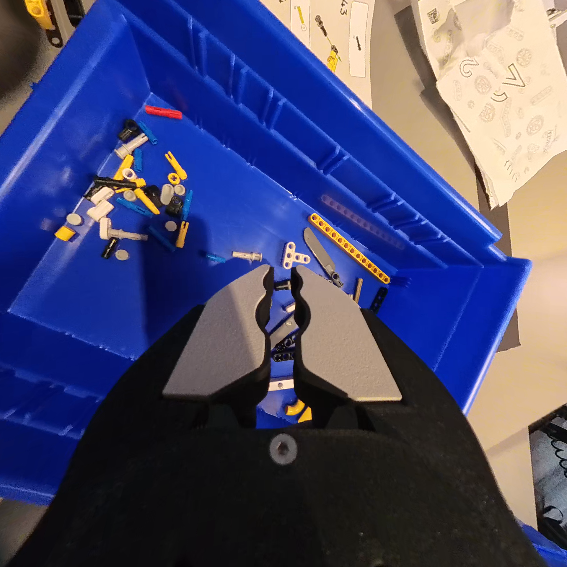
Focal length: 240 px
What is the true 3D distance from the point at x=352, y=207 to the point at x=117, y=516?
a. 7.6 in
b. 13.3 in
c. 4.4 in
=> a. 7.6 in
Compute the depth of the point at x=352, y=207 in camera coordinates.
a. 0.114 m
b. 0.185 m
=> b. 0.185 m
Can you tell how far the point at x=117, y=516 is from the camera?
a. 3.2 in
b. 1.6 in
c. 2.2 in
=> b. 1.6 in
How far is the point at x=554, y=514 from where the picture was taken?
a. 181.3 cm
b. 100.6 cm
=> a. 181.3 cm
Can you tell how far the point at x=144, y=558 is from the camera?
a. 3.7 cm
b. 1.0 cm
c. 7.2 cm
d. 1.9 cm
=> a. 3.7 cm
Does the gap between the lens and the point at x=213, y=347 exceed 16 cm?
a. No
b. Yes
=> a. No
